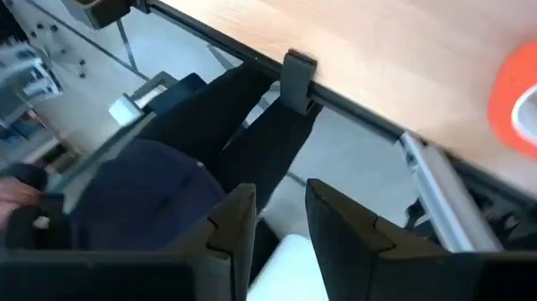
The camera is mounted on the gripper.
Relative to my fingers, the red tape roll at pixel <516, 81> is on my right.
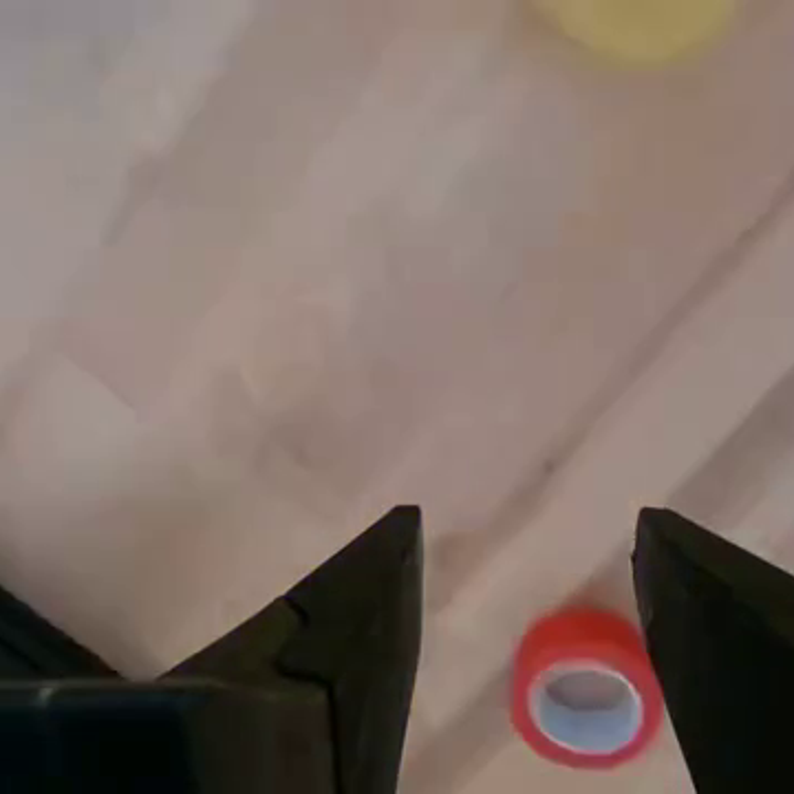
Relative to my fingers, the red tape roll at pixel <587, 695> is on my right.
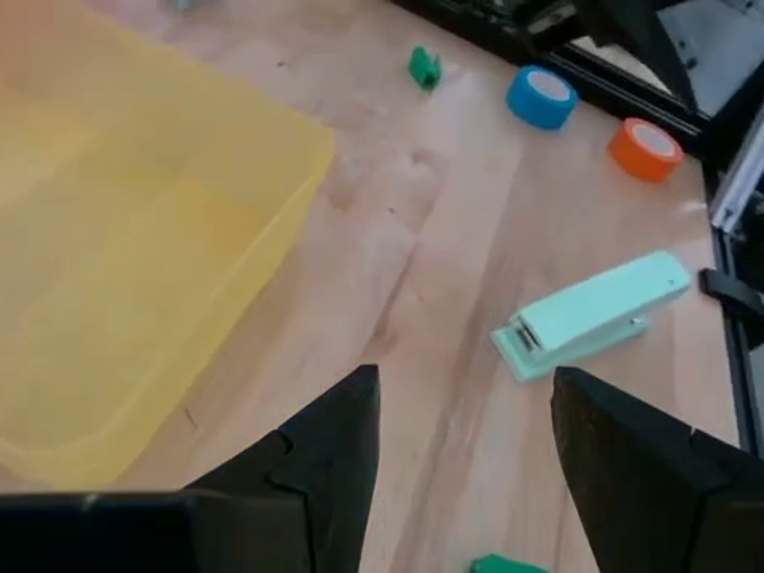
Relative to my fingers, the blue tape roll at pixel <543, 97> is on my right.
